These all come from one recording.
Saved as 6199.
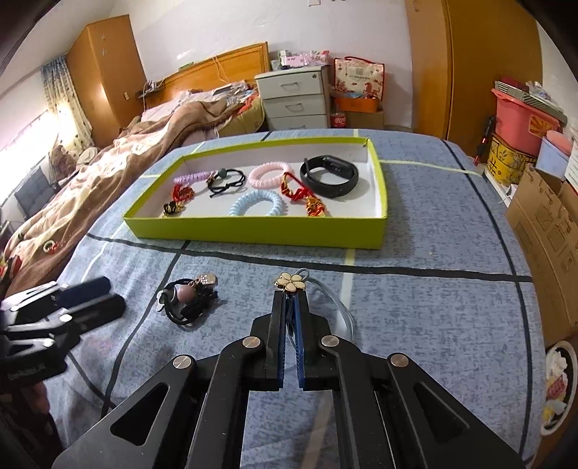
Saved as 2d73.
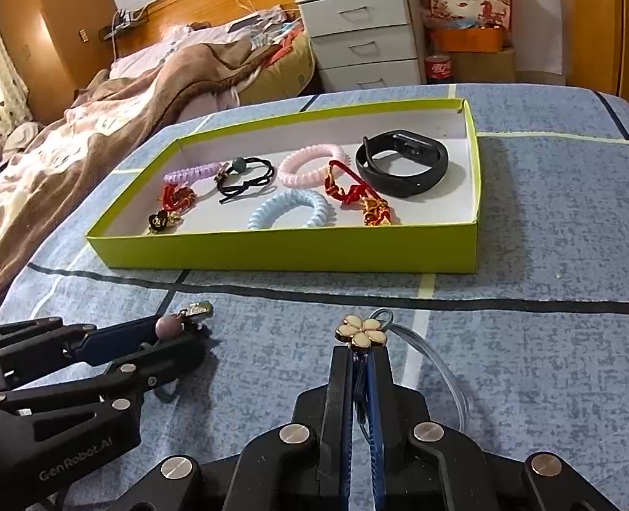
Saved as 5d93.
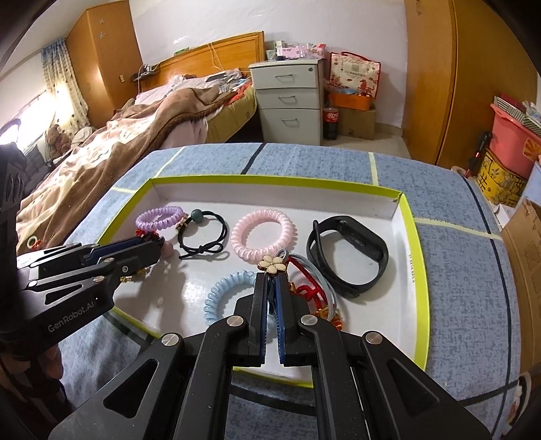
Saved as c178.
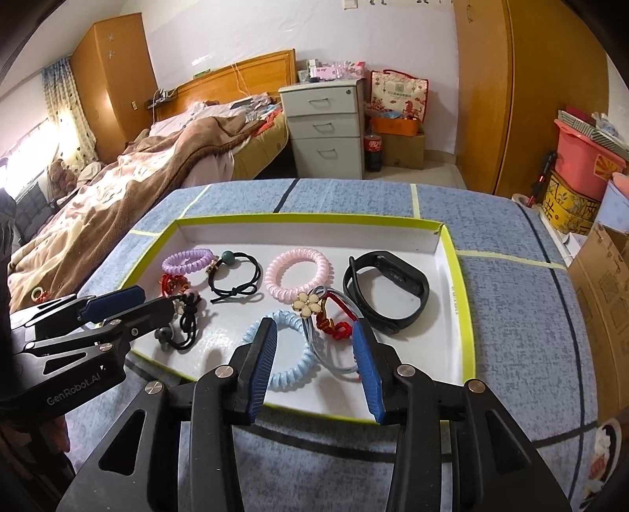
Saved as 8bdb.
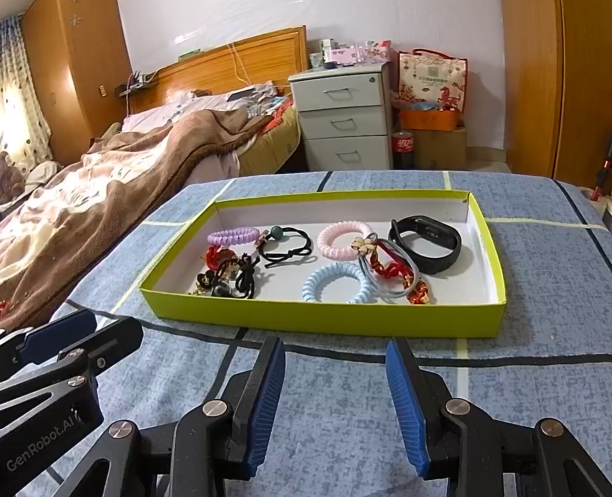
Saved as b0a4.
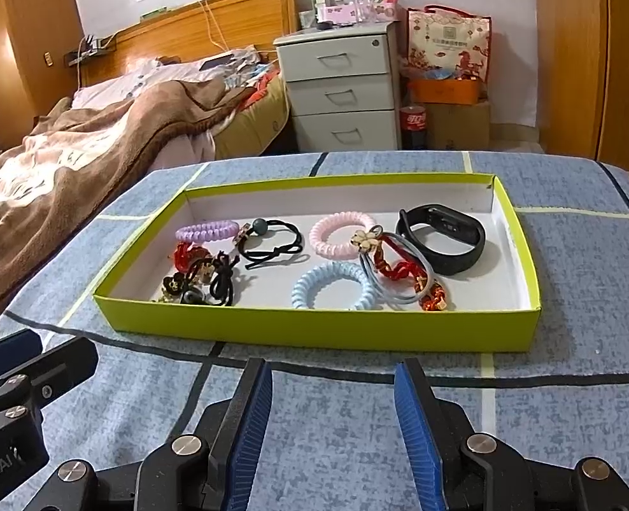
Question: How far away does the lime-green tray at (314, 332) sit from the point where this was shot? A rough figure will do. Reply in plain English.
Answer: About 8 inches.

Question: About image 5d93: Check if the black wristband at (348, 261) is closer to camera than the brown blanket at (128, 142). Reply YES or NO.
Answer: YES.

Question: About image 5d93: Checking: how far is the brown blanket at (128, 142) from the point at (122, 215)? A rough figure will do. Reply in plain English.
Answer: That's roughly 28 inches.

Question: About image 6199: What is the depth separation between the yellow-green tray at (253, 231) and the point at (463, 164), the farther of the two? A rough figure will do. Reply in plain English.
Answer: About 2 inches further away.

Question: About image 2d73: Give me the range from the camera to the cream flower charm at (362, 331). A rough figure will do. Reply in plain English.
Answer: About 5 inches from the camera.

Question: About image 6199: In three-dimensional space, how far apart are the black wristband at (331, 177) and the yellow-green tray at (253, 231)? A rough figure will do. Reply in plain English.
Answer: I get 5 inches.

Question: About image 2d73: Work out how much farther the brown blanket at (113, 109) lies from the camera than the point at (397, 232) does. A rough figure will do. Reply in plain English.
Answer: 40 inches farther.

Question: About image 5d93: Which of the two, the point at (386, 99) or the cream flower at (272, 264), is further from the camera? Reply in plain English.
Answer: The point at (386, 99) is further.

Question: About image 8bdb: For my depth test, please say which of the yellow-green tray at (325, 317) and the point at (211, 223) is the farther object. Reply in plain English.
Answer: It's the point at (211, 223).

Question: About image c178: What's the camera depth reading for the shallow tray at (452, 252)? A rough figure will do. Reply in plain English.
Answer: Its depth is about 6 inches.

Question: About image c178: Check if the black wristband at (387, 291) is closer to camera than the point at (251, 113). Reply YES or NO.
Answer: YES.

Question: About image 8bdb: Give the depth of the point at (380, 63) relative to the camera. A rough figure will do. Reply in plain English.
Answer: 49 inches.

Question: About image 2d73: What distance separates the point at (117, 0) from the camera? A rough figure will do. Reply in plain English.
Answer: Its depth is about 72 inches.

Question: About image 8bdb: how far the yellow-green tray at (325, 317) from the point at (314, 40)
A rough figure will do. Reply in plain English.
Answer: ~71 inches

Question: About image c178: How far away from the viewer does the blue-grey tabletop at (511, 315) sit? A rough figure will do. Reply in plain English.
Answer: I'd say 5 inches.

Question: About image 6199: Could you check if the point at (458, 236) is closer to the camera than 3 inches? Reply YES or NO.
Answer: NO.

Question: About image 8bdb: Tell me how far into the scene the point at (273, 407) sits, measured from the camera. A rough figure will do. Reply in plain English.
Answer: I'd estimate 4 inches.

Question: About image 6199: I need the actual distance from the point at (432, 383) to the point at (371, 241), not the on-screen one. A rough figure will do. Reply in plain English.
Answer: About 5 inches, straight-line.

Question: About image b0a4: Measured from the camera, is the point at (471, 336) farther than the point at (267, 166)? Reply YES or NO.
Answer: NO.

